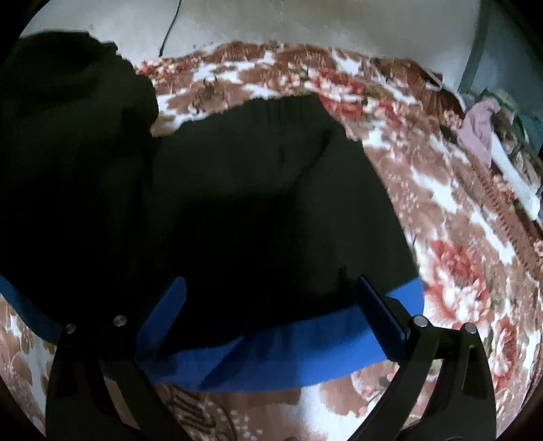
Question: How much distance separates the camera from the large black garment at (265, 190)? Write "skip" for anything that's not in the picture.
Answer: 18.1 cm

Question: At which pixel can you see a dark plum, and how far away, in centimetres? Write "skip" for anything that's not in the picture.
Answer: skip

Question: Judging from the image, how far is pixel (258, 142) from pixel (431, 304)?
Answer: 26.7 cm

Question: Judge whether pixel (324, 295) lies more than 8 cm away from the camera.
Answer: yep

